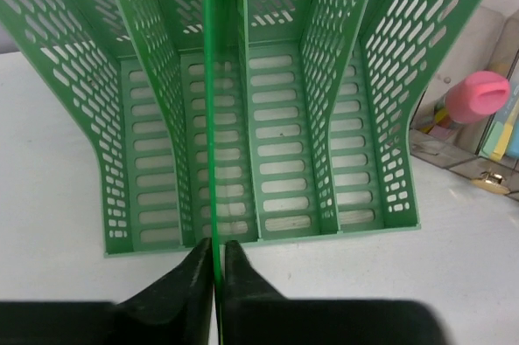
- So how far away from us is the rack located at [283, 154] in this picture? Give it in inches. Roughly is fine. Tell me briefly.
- The camera is separated from the rack located at [283, 154] by 17 in.
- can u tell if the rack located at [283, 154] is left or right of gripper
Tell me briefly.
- The lateral correction needed for the rack located at [283, 154] is to the right.
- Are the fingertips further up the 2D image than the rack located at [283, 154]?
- No.
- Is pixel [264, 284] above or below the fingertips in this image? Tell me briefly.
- In the image, pixel [264, 284] is below the fingertips.
